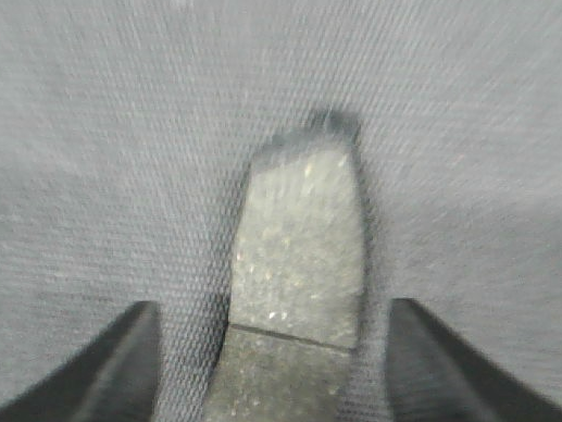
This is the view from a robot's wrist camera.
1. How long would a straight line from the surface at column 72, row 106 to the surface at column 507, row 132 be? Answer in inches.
5
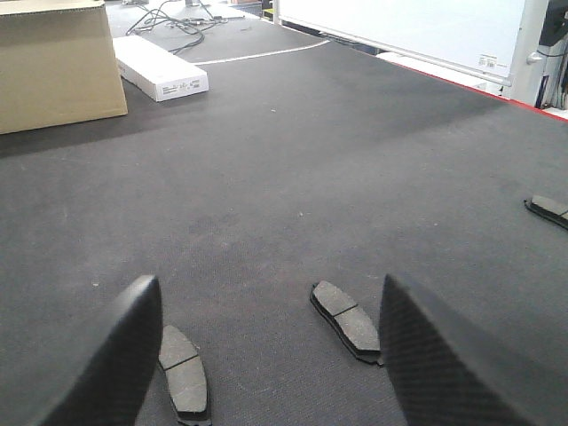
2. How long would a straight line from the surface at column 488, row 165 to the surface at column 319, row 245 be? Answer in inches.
14
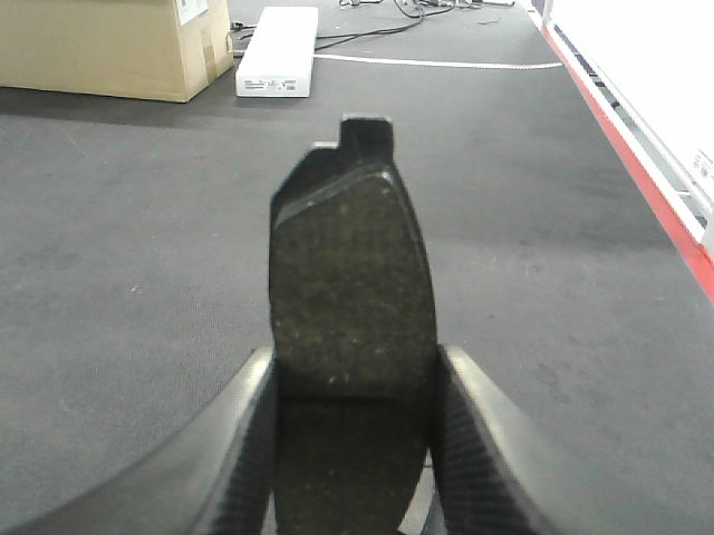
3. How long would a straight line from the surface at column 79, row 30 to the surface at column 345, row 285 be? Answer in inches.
42
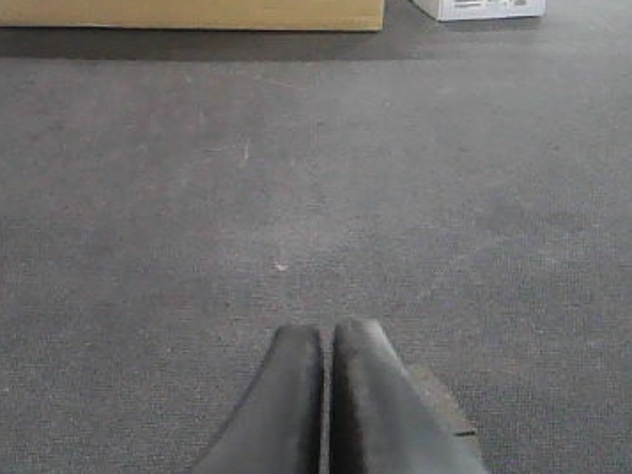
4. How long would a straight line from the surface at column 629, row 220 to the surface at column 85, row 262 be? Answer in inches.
13
